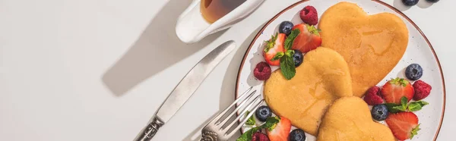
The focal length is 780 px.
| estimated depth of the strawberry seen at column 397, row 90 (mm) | 811 |
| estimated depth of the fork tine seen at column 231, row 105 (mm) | 803 |
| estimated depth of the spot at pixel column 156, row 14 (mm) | 849 |
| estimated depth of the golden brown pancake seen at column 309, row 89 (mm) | 822 |
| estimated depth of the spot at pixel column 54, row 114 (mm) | 868 |
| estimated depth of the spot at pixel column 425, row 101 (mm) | 825 |
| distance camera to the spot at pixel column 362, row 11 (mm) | 819 |
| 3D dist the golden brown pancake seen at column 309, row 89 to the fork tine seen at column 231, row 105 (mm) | 87 |
